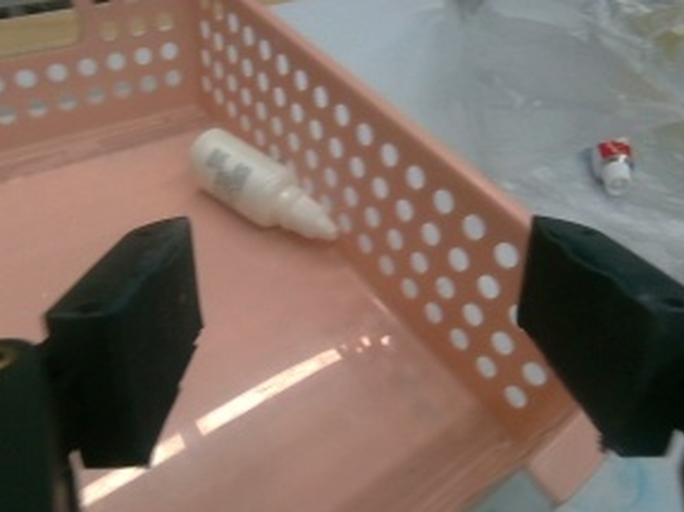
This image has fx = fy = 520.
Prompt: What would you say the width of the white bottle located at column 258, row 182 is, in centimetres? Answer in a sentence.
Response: For the white bottle located at column 258, row 182, the width is 3.0 centimetres.

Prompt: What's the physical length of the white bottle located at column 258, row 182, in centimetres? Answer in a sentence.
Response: The actual length of the white bottle located at column 258, row 182 is close to 8.3 centimetres.

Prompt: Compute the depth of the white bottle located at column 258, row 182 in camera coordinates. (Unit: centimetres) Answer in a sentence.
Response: The camera is separated from the white bottle located at column 258, row 182 by 23.8 centimetres.

